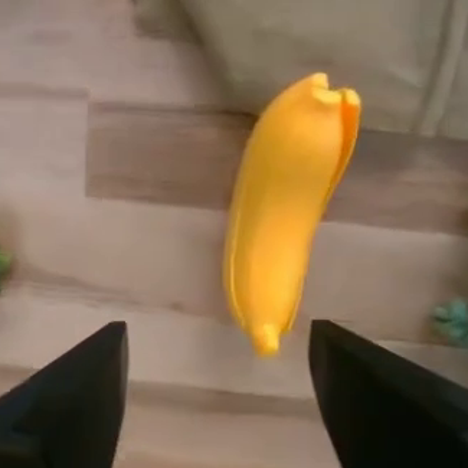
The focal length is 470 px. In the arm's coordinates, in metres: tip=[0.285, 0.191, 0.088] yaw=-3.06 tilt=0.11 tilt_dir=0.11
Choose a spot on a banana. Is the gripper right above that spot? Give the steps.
Banana: pixel (290, 199)
Where the gripper would land: (229, 246)
Offset right in the picture ≈ 0.020 m
Offset up in the picture ≈ 0.018 m
Picture right, in the arm's axes = (cos(yaw), sin(yaw)) = (cos(-3.06), sin(-3.06)) = (-0.997, -0.082)
Picture up, in the arm's axes = (-sin(yaw), cos(yaw)) = (0.082, -0.997)
Move = offset right · picture right + offset up · picture up = 0.020 · (-0.997, -0.082) + 0.018 · (0.082, -0.997) = (-0.018, -0.020) m
Goal = tip + move = (0.285, 0.191) + (-0.018, -0.020) = (0.267, 0.171) m
Length of the move = √((-0.018)² + (-0.020)²) = 0.027 m
Lined up (within 0.02 m)? 0.027 ≥ 0.02, so no
